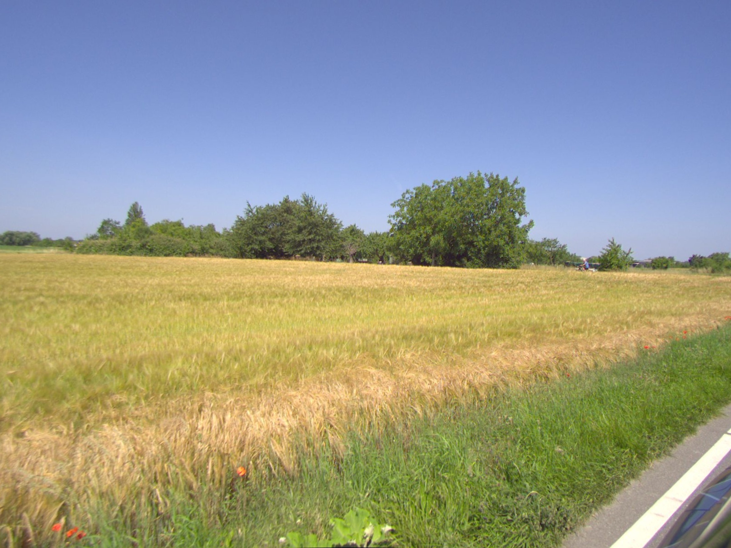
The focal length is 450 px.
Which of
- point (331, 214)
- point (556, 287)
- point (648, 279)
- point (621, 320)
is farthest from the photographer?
point (331, 214)

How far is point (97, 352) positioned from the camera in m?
7.91

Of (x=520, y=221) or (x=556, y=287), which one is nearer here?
(x=556, y=287)

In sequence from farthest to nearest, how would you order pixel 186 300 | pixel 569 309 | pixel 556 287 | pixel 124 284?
pixel 556 287, pixel 124 284, pixel 569 309, pixel 186 300

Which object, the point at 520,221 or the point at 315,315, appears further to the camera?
the point at 520,221

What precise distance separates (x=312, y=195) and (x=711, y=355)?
52165mm

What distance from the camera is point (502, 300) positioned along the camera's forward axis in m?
19.6

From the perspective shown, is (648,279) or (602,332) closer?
(602,332)

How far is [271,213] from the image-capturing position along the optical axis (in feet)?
215

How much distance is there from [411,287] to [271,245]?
141 ft

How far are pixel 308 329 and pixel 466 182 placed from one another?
41.0 m

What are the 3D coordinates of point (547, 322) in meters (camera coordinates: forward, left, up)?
(12.02, -4.75, -1.21)

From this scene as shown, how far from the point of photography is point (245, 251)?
61583 millimetres

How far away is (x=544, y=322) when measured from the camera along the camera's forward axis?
11911 mm

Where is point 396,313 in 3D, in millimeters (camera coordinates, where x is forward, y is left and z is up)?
(15175, -1022, -1255)

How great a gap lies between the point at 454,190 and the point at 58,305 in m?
45.6

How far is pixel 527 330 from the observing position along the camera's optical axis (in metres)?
10.4

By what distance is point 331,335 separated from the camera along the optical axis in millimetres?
9538

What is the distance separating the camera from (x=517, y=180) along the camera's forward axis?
4868 centimetres

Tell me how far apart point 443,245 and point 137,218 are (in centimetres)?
5620

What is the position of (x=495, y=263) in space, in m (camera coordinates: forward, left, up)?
(47.37, -13.44, 1.07)

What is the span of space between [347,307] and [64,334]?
8.59 m

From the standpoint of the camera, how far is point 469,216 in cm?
4649
